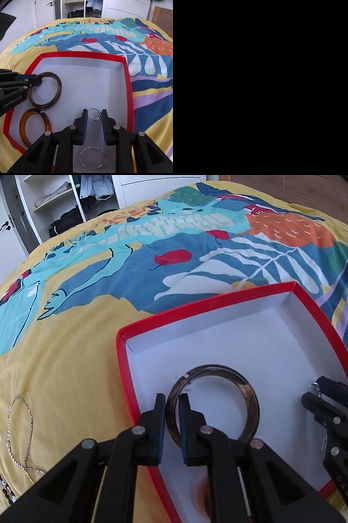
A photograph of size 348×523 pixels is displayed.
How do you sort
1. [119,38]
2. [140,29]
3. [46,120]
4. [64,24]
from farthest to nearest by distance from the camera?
[64,24] > [140,29] > [119,38] > [46,120]

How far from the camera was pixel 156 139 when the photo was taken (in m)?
0.069

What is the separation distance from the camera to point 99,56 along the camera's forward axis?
0.157 meters

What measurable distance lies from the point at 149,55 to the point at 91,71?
0.742ft

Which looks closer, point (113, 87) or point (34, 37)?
point (113, 87)

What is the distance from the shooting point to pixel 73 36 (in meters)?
0.301

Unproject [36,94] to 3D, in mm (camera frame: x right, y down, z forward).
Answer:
(-104, 14, 144)

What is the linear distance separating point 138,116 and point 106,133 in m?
0.068

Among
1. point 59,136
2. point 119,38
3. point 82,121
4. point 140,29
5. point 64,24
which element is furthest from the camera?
point 64,24

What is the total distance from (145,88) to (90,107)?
0.110 metres

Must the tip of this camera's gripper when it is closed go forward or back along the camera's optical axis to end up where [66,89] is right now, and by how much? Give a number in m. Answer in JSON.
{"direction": "forward", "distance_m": 0.022}

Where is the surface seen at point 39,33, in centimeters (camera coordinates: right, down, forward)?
(-36.1, -39.3, 44.5)

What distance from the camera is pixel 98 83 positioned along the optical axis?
152 mm

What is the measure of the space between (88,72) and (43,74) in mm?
94

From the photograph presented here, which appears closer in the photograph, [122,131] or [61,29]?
[122,131]

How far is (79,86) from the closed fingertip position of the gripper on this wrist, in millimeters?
55

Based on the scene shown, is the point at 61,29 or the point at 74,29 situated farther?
the point at 61,29

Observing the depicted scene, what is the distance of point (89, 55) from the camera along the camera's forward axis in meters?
0.160

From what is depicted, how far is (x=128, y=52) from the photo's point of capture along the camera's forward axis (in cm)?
21.7

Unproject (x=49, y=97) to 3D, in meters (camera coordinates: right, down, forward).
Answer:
(-0.067, 0.020, 0.138)

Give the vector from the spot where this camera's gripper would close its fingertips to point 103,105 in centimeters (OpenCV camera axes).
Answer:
(1.2, -1.4, 0.0)

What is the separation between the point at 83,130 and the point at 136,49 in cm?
29.3

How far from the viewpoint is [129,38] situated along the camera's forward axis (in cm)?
30.2

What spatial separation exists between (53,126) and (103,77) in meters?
0.127

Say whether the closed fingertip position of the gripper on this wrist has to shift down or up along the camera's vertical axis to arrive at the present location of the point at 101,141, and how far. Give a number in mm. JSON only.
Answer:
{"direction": "down", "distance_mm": 34}

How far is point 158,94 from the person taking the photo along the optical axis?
0.385ft

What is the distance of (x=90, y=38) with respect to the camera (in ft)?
0.935
